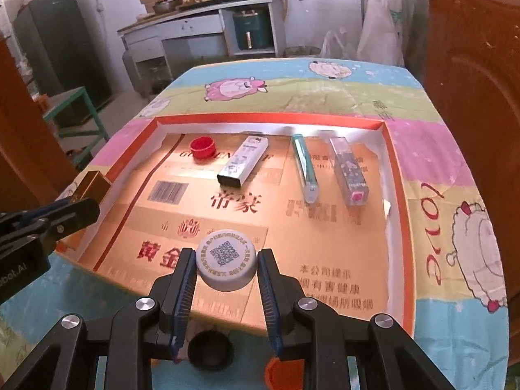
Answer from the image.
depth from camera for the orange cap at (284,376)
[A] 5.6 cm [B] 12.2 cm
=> [B] 12.2 cm
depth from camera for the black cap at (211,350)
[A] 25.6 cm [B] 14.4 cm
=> [B] 14.4 cm
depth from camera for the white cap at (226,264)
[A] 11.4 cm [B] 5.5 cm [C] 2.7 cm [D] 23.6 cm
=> [A] 11.4 cm
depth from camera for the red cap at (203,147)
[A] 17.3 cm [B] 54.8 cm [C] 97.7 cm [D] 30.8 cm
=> [D] 30.8 cm
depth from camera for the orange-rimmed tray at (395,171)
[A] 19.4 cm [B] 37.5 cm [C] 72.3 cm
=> [A] 19.4 cm
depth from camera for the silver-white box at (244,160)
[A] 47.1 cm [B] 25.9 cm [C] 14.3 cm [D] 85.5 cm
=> [B] 25.9 cm
